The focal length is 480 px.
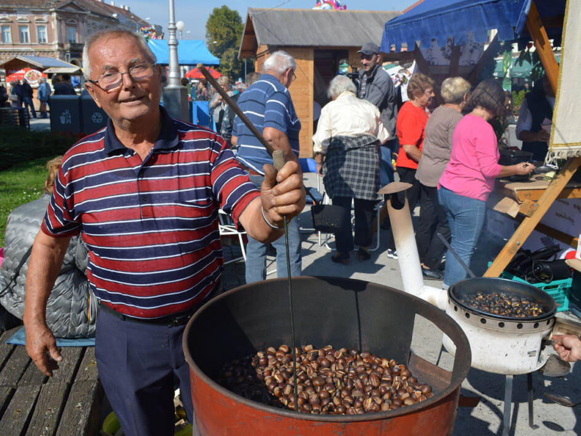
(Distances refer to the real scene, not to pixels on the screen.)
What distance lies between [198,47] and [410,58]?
422 inches

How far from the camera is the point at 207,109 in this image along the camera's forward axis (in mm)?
15482

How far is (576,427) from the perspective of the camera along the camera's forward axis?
9.99 feet

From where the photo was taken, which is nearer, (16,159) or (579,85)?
(579,85)

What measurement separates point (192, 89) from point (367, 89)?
24.0m

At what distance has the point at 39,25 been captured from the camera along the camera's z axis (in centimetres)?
6675

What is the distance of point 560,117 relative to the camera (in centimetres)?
365

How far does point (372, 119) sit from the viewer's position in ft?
17.2

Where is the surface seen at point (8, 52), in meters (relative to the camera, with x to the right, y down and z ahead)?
(-39.14, -23.05, 65.75)

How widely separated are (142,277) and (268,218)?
2.16 ft

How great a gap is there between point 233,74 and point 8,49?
105ft

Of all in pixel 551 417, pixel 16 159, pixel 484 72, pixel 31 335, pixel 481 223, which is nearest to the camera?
pixel 31 335

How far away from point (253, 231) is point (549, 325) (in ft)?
6.00

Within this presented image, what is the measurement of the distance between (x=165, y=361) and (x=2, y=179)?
9.77 meters

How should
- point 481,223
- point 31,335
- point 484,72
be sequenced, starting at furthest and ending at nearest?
point 484,72, point 481,223, point 31,335

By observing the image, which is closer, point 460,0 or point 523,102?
point 460,0

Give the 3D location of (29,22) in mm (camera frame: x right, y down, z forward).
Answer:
(-36362, -27271, 66046)

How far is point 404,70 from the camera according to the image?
1120cm

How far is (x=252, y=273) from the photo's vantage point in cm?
422

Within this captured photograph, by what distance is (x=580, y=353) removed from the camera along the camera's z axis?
2.15 m

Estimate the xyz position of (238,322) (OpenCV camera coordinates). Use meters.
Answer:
(-0.24, 0.48, 2.17)

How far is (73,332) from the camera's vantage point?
3.36m

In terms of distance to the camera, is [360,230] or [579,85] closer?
[579,85]
